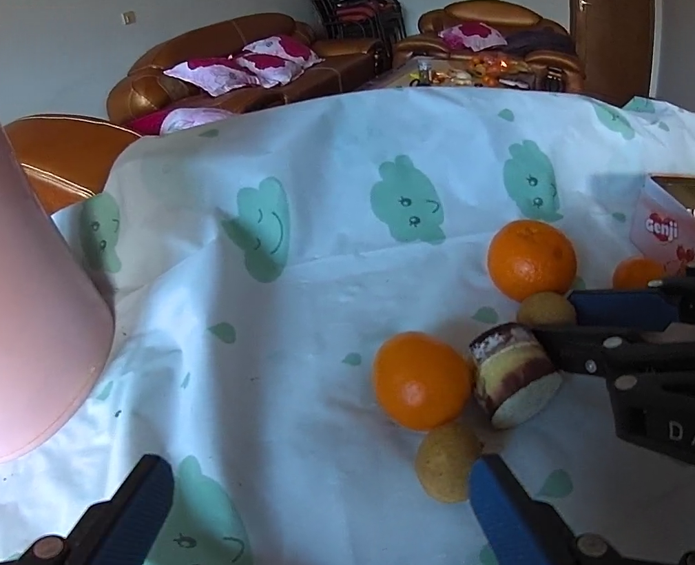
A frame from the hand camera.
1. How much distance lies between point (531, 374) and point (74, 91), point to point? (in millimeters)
My estimate is 2618 millimeters.
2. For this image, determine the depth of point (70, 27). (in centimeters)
Depth: 169.9 centimeters.
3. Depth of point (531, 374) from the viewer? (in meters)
Approximately 0.137 meters.
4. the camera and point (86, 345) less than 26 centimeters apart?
yes
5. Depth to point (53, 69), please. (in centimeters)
About 168.7 centimeters from the camera.
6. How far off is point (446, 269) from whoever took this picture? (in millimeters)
It's roughly 232 millimeters from the lens.
